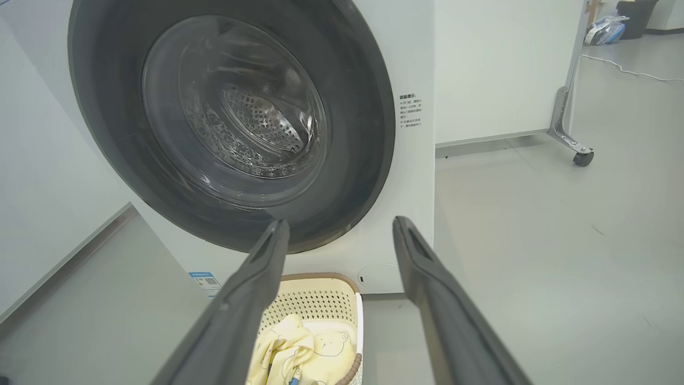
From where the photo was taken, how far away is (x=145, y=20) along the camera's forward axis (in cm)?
32.6

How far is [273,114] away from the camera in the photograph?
0.438 metres

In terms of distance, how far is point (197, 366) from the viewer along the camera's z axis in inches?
2.16

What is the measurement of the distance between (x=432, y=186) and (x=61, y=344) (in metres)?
1.079

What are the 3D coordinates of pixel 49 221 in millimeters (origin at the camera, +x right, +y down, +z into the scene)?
(-1031, 103, 892)

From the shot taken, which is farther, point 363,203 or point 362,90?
point 363,203

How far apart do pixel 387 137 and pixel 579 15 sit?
93.4 cm

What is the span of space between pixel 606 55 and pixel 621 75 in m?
0.545

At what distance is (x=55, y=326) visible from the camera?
77.1cm

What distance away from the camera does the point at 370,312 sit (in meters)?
0.613

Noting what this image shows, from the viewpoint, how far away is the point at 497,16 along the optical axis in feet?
2.589

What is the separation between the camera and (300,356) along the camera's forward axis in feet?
1.523

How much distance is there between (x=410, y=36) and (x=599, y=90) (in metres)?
1.683

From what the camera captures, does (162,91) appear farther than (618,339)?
No

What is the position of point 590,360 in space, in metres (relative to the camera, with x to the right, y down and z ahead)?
(0.452, 0.303, 0.452)

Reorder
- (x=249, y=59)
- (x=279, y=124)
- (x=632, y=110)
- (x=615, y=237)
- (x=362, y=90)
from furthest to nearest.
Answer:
(x=632, y=110)
(x=615, y=237)
(x=279, y=124)
(x=249, y=59)
(x=362, y=90)

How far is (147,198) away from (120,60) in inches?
8.93

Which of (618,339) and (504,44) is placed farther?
(504,44)

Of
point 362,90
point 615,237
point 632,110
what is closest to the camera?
point 362,90

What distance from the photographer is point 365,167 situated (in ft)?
1.254

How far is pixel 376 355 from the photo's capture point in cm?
53.5

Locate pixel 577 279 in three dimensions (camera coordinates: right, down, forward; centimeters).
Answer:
(53.5, 19.7, 57.8)

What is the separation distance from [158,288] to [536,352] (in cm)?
99.0
